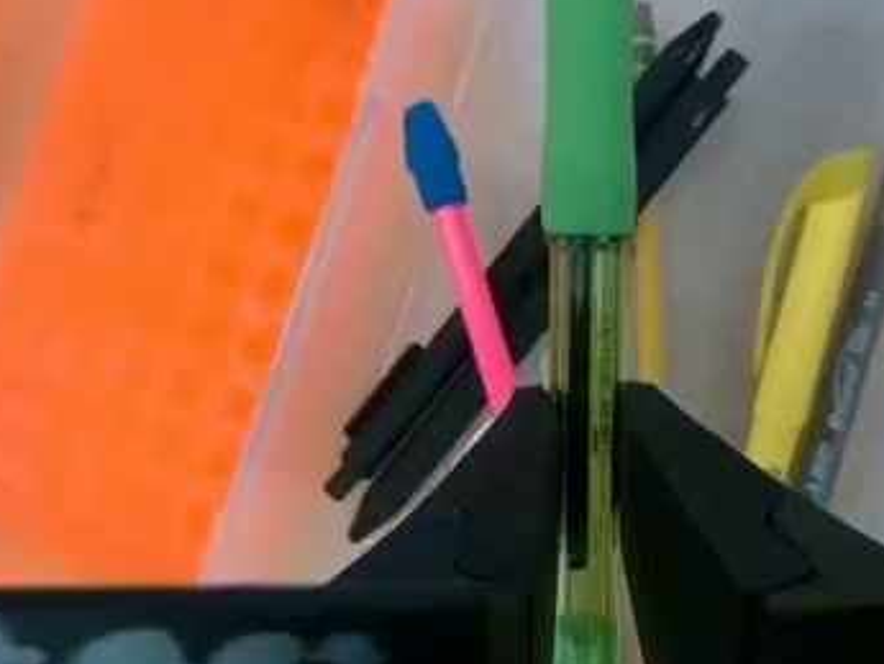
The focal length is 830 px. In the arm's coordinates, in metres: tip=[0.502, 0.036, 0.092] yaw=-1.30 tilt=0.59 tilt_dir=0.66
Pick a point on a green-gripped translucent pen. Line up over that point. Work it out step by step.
Green-gripped translucent pen: pixel (588, 124)
Going straight down, the gripper lands at: (659, 438)
Error right in the picture ≈ 0.002 m
Error up in the picture ≈ 0.035 m
Picture right, in the arm's axes = (cos(yaw), sin(yaw)) = (cos(-1.30), sin(-1.30)) = (0.267, -0.964)
Picture up, in the arm's axes = (-sin(yaw), cos(yaw)) = (0.964, 0.267)
Move = error right × picture right + error up × picture up = 0.002 × (0.267, -0.964) + 0.035 × (0.964, 0.267) = (0.034, 0.007) m
Target = tip + move = (0.502, 0.036) + (0.034, 0.007) = (0.536, 0.043) m
Distance to move = √(0.034² + 0.007²) = 0.035 m
Lined up before moving (within 0.02 m)? 0.035 ≥ 0.02, so no
